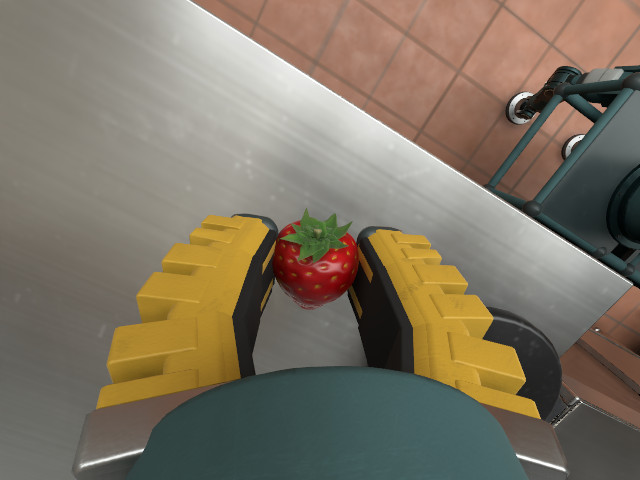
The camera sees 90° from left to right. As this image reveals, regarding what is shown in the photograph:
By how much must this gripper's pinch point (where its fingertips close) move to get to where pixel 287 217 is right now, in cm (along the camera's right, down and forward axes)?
(-1.9, -2.6, 8.5)

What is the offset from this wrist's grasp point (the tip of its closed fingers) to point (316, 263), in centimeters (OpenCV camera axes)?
(0.1, -0.4, -1.3)

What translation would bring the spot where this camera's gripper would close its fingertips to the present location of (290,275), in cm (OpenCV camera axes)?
(-0.8, 0.0, -0.9)

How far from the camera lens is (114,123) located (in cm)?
18.0

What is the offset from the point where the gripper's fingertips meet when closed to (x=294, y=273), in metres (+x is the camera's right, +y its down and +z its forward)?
(-0.007, -0.001, -0.010)

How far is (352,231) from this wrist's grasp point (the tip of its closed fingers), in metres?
0.095

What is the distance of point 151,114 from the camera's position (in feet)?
0.586

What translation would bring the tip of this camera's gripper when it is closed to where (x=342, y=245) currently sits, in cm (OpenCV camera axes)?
(1.0, -1.0, -0.8)

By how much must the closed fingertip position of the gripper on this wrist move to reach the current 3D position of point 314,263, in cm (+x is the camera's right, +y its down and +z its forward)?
(0.0, -0.4, -1.2)

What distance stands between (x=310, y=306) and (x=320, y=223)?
1.22 inches

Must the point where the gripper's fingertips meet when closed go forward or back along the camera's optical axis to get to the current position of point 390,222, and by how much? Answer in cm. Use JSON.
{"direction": "forward", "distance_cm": 8.9}

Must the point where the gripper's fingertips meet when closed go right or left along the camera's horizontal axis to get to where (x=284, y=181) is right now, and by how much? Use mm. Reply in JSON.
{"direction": "left", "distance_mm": 20}

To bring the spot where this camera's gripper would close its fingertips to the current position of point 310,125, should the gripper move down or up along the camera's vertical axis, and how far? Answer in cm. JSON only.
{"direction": "up", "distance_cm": 7.8}

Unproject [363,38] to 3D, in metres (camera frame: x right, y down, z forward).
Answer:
(0.129, -0.598, 0.949)

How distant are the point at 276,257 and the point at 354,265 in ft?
0.090

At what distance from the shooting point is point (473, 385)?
2.56 inches

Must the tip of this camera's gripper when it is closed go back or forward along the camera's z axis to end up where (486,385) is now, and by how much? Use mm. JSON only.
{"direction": "back", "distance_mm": 46}

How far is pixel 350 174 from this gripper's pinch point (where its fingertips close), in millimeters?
95

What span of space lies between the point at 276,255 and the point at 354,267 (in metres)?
0.028

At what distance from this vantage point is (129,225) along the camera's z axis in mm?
201
